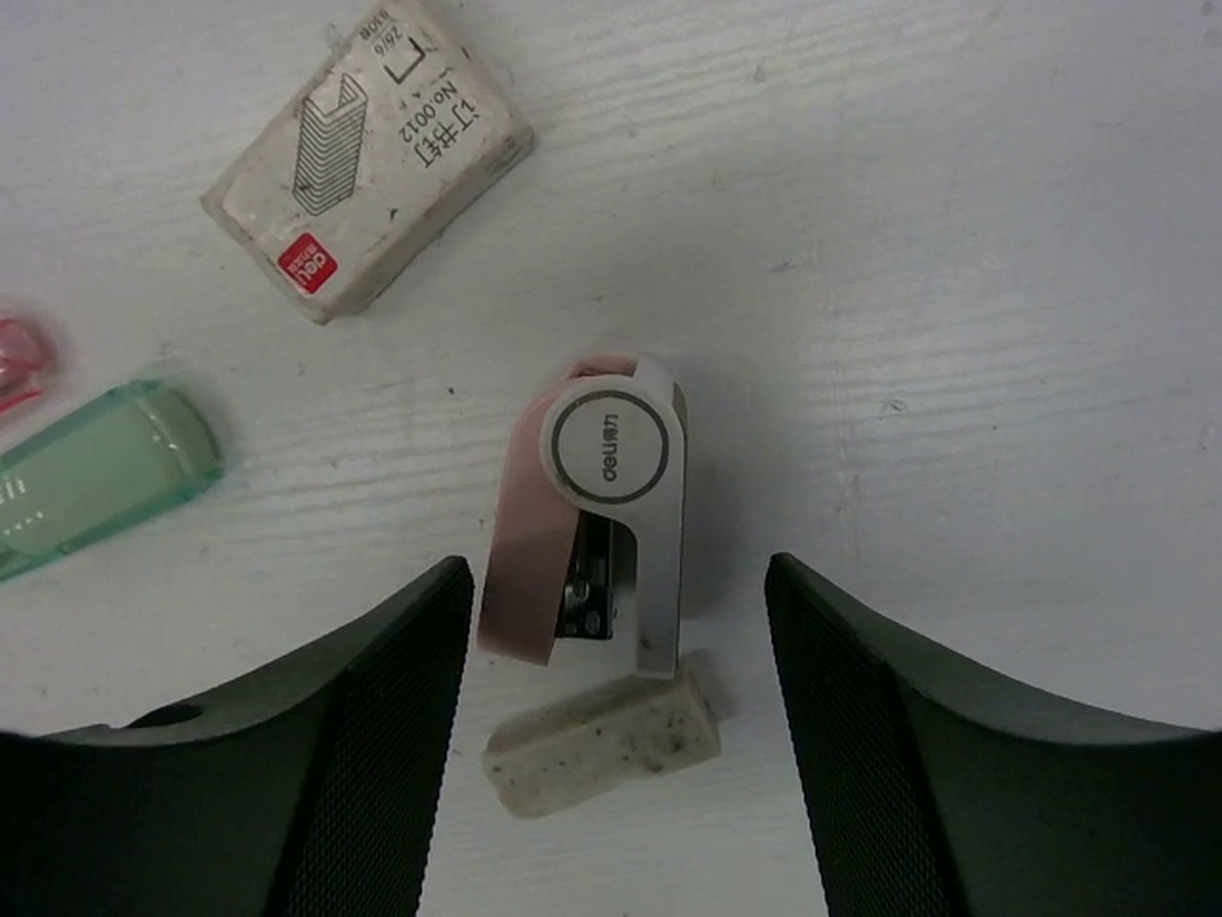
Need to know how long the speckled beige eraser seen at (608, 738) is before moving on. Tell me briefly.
5.6 centimetres.
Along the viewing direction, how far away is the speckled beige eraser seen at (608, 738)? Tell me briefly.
Estimated at 17.3 centimetres.
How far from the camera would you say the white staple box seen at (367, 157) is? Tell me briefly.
The depth is 12.9 centimetres.
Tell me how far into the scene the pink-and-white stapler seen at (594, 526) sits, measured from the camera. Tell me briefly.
14.5 centimetres from the camera.
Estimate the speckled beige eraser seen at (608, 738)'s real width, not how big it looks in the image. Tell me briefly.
I'd estimate 2.2 centimetres.
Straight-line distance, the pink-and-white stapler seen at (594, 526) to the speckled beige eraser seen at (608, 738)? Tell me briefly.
Estimated: 5.8 centimetres.
